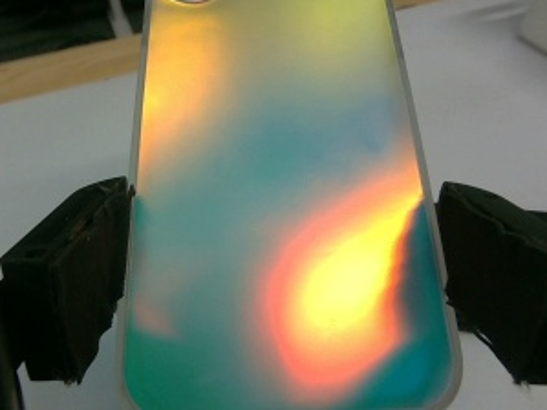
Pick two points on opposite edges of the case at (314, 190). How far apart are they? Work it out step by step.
Actual size ≈ 6.8 cm
Edge pixels: (136, 190), (429, 190)
Size in pixels = 429 − 136 = 293 px
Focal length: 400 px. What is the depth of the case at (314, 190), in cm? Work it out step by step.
Depth = focal length × actual size / size in pixels = 400 × 6.8 / 293 = 9.3 cm
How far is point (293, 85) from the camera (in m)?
0.097
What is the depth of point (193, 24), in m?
0.102
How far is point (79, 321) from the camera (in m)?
0.070
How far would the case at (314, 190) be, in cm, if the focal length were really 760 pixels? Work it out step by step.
Depth = focal length × actual size / size in pixels = 760 × 6.8 / 293 = 17.6 cm
